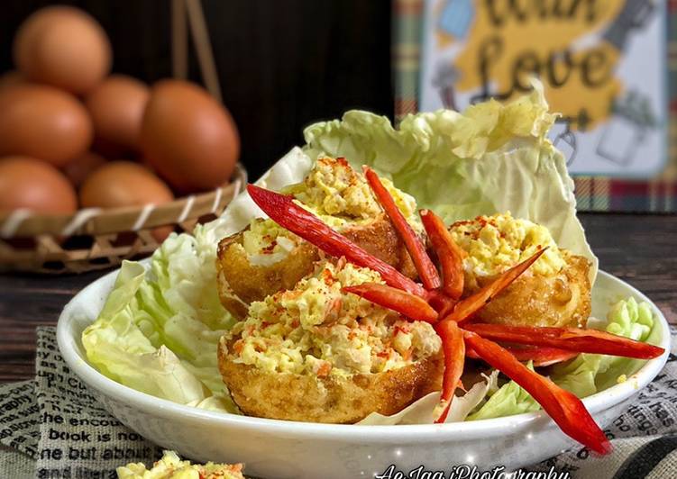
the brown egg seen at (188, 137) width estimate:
40 millimetres.
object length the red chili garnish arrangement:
115 millimetres.
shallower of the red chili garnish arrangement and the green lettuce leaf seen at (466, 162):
The red chili garnish arrangement.
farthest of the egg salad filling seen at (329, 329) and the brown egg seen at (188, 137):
The brown egg.
